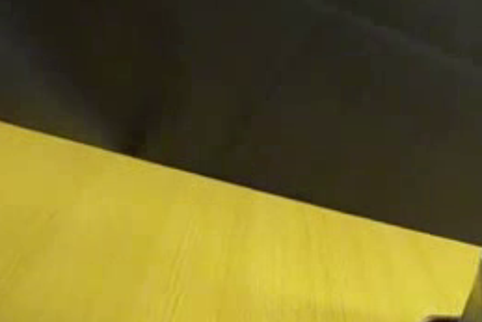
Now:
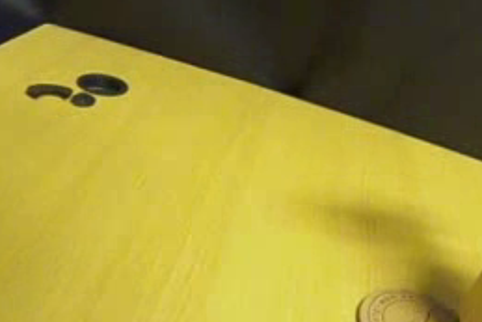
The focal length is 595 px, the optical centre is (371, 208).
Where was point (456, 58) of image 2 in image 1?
[287, 101]
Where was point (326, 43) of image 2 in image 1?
[149, 96]
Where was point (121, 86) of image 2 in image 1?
out of view
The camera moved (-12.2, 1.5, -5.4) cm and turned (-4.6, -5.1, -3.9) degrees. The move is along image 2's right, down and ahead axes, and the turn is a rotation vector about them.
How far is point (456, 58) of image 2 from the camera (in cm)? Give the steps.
Same point in image 1: (287, 101)
Lens distortion: too large to triangulate
Estimated depth: about 65.9 cm
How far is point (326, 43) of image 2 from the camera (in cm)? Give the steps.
Same point in image 1: (149, 96)
Lens distortion: too large to triangulate
Estimated depth: about 65.5 cm
